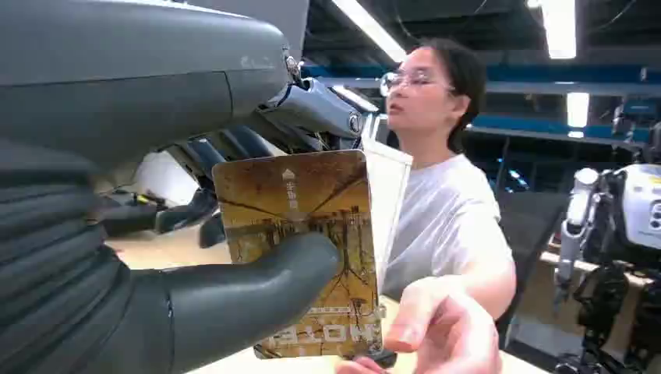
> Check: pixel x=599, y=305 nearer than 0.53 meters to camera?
nope
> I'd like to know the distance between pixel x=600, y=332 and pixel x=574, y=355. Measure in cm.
I'd say 27.7 centimeters.
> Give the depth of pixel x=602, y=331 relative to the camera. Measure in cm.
131.0 centimeters.
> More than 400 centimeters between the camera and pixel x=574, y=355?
nope
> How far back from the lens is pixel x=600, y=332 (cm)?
I'd say 131.5 centimeters.
